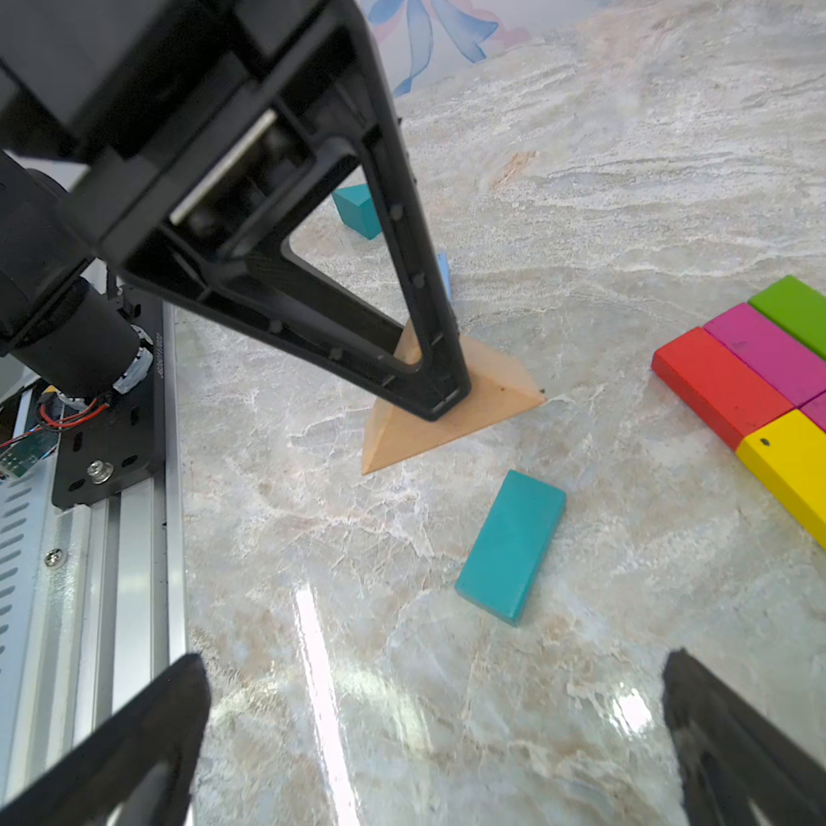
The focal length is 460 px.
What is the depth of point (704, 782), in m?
0.082
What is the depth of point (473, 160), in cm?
41.3
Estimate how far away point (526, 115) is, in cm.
43.7
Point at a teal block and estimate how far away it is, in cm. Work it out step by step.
Position in the image: (524, 517)
Edge pixels: (484, 609), (537, 480)
Span in pixels = √((537 - 484)² + (609 - 480)²) = 139 px
Physical span ≈ 6.0 cm
Depth = focal length × physical span / span in pixels = 460 × 6.0 / 139 = 19.9 cm
